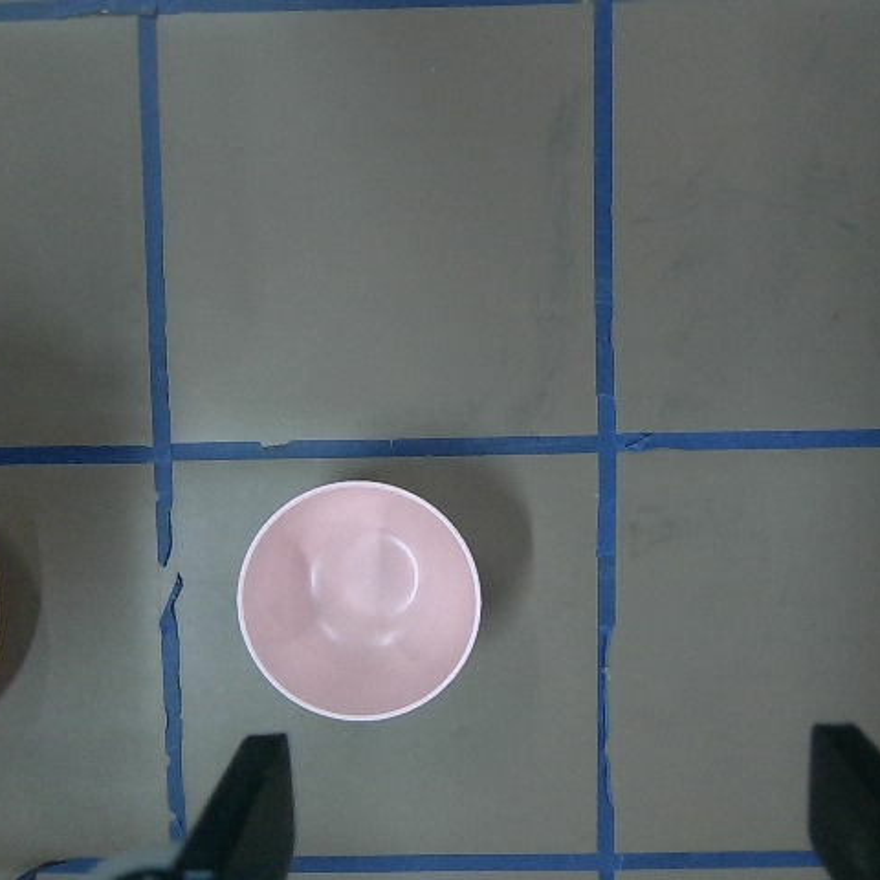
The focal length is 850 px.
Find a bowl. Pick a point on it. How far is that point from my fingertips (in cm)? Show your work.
Where the fingertips would meet: at (545, 749), depth ≈ 16.0 cm
Bowl: at (360, 598), depth ≈ 46.5 cm
Ahead = object depth - fingertip depth = 46.5 - 16.0 = 30.5 cm
Right of the fingertips ≈ -7.8 cm
Down from the fingertips ≈ 2.7 cm
Total distance = sqrt(ahead^2 + right^2 + down^2) = sqrt(30.5^2 + (-7.8)^2 + 2.7^2) = 31.6 cm
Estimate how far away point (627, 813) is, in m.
0.475
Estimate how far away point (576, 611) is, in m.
0.468
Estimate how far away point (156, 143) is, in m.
0.453
